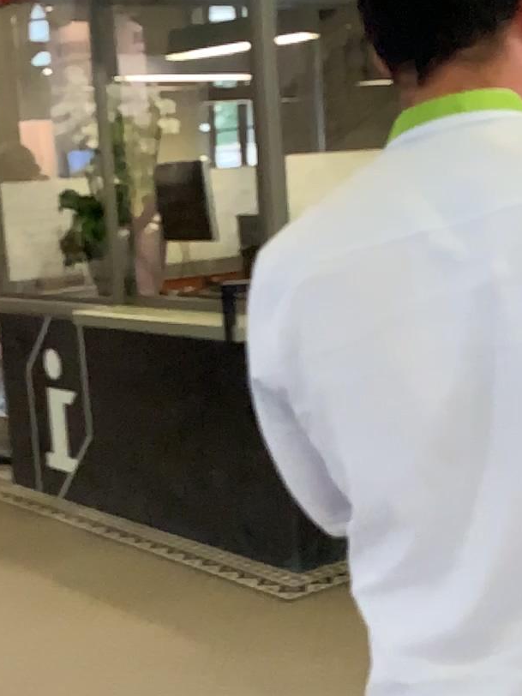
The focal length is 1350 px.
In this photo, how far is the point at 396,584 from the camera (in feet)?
4.46

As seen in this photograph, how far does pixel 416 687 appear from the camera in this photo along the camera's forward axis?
4.44 feet

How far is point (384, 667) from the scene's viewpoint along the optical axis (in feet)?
4.62

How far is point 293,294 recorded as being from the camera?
1352 millimetres

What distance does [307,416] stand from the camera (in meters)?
1.37

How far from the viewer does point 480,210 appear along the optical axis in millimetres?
1258

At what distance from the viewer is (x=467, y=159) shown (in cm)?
129

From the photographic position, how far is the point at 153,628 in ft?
15.2
